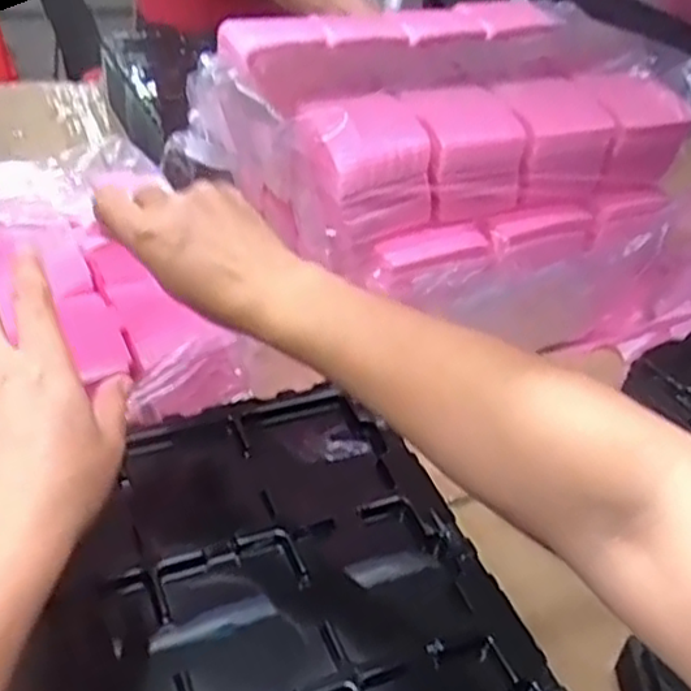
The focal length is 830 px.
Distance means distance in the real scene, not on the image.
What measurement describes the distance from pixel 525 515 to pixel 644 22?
110.5 cm

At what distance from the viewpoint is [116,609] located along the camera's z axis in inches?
22.35

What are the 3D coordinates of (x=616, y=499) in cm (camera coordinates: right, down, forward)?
(11.1, 6.3, 33.8)

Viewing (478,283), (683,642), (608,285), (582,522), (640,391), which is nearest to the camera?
(683,642)

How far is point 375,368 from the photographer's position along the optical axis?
0.427 metres

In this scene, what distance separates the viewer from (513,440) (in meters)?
0.372

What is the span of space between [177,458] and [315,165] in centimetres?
25.7

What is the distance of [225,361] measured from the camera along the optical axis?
2.113 ft

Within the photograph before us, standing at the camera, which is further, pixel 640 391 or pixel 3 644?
pixel 640 391

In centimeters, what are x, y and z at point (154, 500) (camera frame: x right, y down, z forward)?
(-15.4, 12.4, 66.6)

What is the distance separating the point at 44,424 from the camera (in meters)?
0.362

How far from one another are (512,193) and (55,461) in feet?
1.405

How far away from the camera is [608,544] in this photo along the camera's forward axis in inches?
13.42

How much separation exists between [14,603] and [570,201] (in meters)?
0.525

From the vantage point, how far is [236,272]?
18.46 inches

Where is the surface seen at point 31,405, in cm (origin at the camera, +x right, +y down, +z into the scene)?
(-13.8, 2.6, 36.8)

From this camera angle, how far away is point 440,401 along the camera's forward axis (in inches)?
15.77

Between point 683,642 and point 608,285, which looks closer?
point 683,642

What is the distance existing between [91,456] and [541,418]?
20.3cm

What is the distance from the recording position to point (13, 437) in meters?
0.356

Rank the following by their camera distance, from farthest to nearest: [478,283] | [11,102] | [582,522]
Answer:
1. [11,102]
2. [478,283]
3. [582,522]

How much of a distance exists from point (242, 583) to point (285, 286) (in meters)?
0.235

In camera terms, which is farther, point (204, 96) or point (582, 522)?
point (204, 96)
